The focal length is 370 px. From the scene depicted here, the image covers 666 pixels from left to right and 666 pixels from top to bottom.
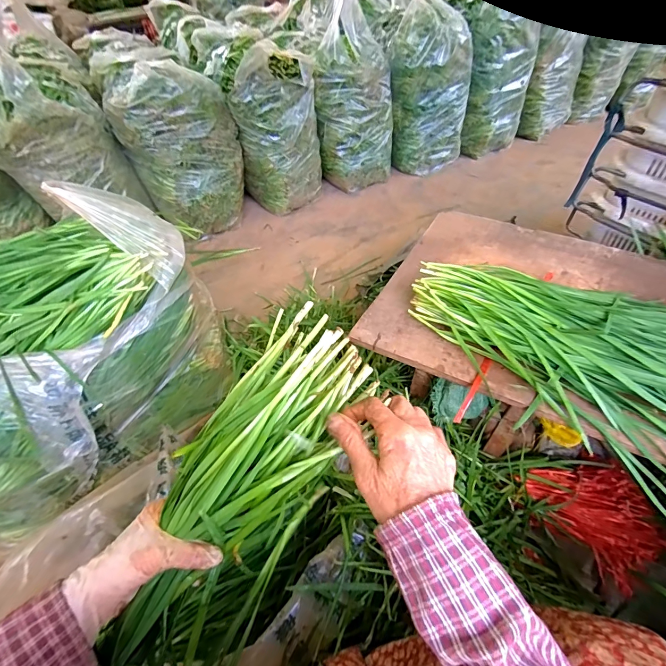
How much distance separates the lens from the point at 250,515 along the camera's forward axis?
0.323 m

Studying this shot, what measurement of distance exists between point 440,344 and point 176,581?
1.369 feet

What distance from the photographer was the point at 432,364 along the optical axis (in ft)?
1.659

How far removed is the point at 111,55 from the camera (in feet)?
4.217

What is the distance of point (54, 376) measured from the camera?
476 mm

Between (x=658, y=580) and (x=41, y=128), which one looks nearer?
(x=658, y=580)

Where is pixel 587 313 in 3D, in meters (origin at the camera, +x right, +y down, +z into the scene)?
(0.337, -0.025, 0.475)

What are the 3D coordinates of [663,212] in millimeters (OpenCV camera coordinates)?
(663, -239, 726)

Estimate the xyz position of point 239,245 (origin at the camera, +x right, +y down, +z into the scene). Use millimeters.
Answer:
(-339, -315, 1361)

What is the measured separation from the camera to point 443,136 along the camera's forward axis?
1.533 metres

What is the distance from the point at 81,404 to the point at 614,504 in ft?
2.981

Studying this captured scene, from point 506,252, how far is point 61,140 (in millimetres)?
1199

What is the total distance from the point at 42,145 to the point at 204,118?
449mm

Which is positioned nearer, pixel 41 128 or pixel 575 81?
pixel 41 128

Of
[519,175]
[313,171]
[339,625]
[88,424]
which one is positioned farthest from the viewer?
[519,175]

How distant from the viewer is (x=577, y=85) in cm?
175.5

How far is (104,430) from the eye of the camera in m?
0.582

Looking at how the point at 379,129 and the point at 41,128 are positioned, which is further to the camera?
the point at 379,129

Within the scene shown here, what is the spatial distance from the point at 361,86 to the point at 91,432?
4.534 feet

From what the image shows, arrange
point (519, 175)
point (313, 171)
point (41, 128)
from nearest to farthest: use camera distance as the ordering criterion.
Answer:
point (41, 128) < point (313, 171) < point (519, 175)

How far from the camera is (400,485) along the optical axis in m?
0.256

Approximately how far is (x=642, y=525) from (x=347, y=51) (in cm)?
153.1

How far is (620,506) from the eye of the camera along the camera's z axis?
0.642 m
